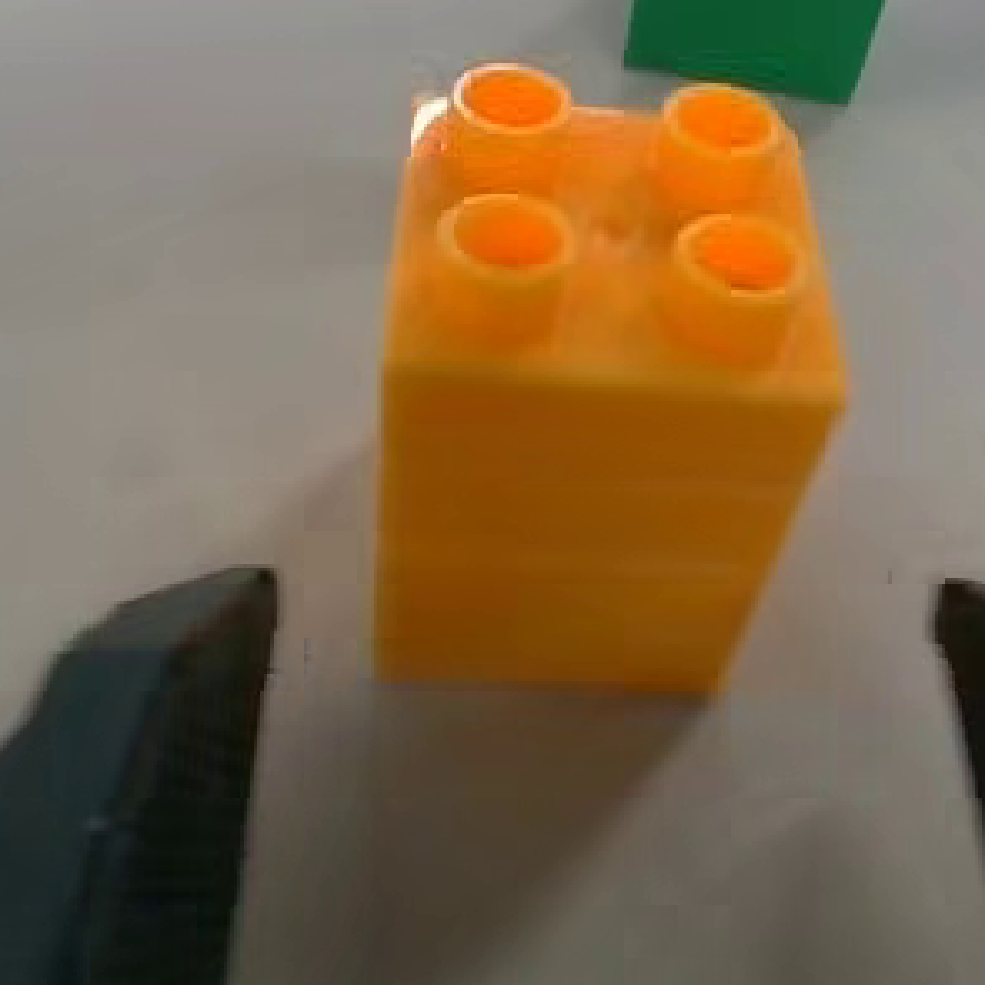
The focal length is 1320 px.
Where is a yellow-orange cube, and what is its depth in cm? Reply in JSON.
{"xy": [606, 412], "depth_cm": 8.8}
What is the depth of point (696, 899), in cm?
10.0
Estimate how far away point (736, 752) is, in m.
0.108
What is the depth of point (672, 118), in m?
0.095
